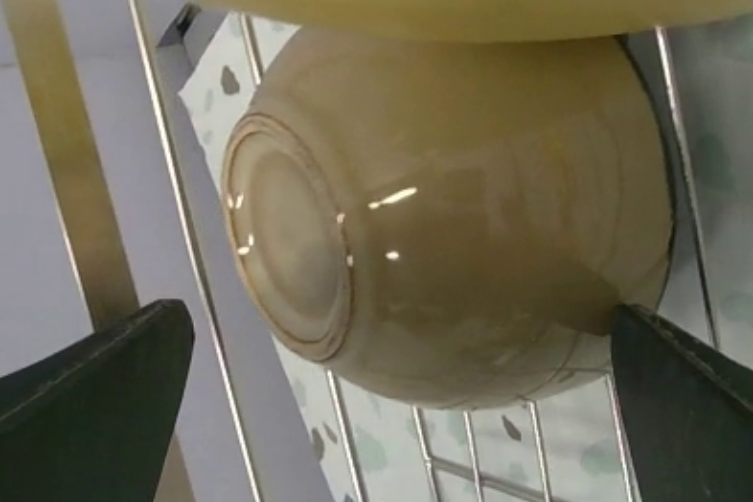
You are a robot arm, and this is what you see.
Would the test x > width / 2 evaluate to true for the rack at (43, 54)? No.
To push the rack at (43, 54) off the farther of the photo's left and right edges, which side of it do I poke, left or right? Left.
